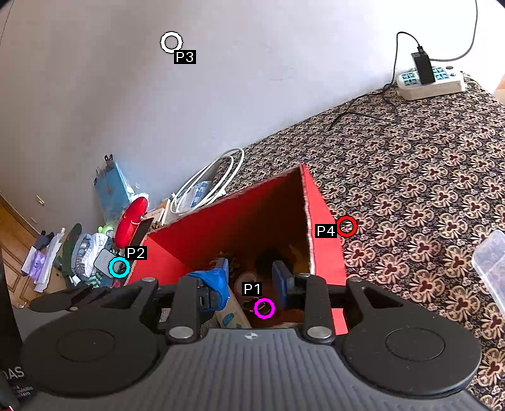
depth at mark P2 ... 580mm
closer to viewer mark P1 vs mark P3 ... mark P1
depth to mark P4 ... 321mm
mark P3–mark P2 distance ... 642mm
